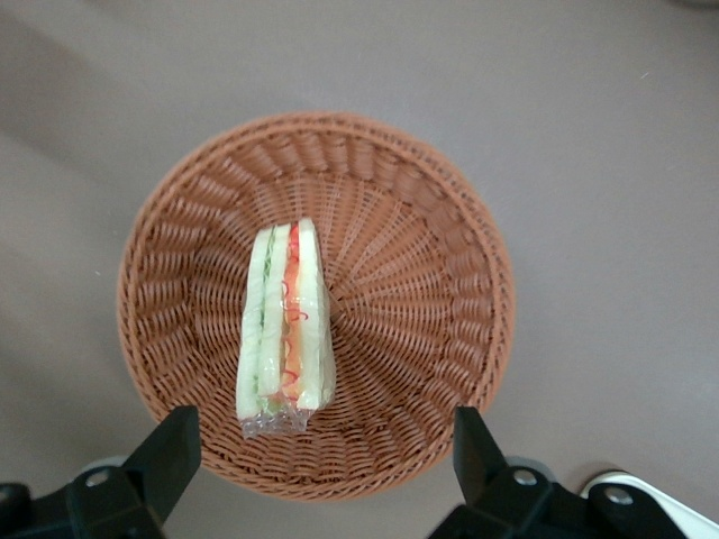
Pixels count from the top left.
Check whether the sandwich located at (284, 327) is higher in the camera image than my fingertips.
Yes.
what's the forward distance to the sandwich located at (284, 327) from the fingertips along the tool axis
Projected onto the approach axis, the distance from the fingertips to the sandwich located at (284, 327) comes to 0.117 metres.
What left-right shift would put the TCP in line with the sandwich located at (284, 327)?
The horizontal offset in the image from the tool tip to the sandwich located at (284, 327) is 0.037 metres left.
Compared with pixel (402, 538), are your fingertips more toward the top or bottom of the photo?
The fingertips are nearer the top of the photo than pixel (402, 538).
